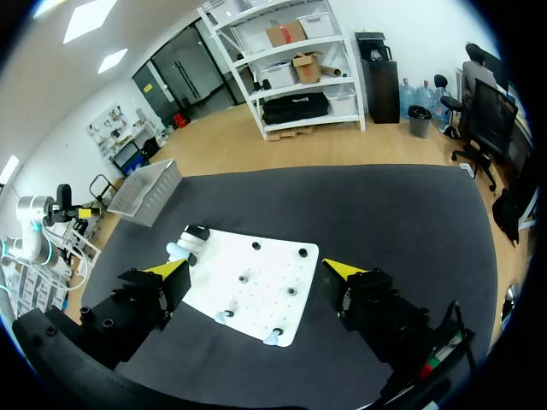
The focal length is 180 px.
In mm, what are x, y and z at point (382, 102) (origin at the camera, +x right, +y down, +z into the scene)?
(1232, -999, 1348)

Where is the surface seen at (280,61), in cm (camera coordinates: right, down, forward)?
(19.6, -144.4, 148.9)

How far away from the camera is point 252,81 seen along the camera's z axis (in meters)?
2.888

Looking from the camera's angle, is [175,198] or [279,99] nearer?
[175,198]

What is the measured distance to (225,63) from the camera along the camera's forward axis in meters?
2.787

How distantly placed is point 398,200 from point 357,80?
1551mm

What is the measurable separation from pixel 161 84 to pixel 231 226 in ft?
15.501

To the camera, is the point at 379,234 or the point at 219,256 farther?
the point at 219,256

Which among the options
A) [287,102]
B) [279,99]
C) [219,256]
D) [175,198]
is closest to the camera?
[219,256]

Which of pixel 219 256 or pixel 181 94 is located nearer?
pixel 219 256

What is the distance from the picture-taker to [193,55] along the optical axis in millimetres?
2677

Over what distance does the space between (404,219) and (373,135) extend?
5.355 ft

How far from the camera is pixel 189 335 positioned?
0.228 meters

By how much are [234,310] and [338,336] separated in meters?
0.156

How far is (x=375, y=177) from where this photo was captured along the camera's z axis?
302 millimetres

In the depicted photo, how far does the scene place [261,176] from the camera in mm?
431

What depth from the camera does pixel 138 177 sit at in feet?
2.256

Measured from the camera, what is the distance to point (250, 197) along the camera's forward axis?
1.295 feet

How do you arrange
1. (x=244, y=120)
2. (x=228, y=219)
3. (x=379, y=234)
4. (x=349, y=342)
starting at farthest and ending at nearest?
(x=244, y=120), (x=228, y=219), (x=379, y=234), (x=349, y=342)

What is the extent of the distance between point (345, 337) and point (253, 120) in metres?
2.838

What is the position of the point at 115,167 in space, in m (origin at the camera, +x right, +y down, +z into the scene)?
(-3.322, -0.720, 3.077)

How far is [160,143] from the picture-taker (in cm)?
390.0

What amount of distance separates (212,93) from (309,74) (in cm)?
297.0
